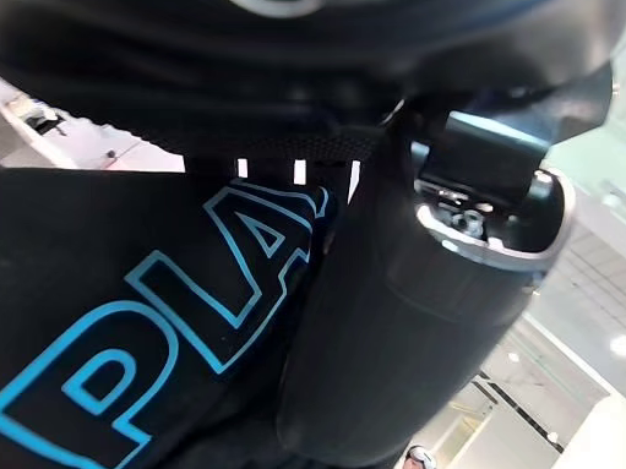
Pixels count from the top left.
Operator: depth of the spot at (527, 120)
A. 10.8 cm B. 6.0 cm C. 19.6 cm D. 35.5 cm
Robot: B. 6.0 cm
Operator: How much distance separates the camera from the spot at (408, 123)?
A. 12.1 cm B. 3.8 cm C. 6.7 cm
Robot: C. 6.7 cm
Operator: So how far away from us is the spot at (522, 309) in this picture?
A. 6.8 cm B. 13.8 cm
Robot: A. 6.8 cm
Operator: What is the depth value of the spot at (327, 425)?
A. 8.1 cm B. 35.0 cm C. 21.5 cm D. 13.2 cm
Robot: A. 8.1 cm
